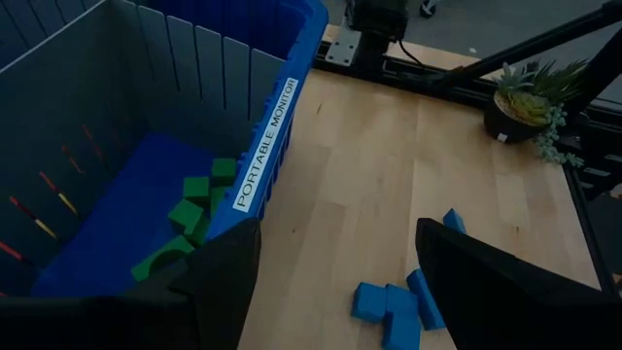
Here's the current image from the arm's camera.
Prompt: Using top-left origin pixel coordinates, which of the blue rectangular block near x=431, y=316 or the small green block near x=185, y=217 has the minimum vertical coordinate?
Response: the small green block

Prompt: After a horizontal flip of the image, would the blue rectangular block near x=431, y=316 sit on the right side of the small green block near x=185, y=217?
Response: no

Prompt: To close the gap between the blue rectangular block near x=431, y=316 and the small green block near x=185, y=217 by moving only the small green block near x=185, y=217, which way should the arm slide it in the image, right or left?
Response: right

